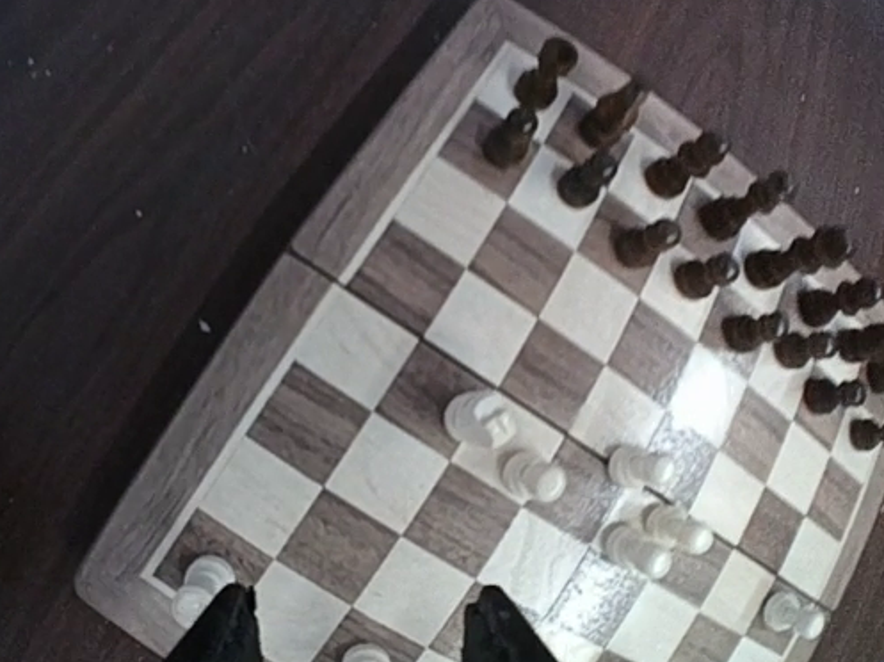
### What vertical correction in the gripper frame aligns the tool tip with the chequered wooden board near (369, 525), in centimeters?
6 cm down

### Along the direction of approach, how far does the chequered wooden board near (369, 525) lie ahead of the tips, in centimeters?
~8 cm

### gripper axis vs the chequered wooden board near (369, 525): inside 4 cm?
No

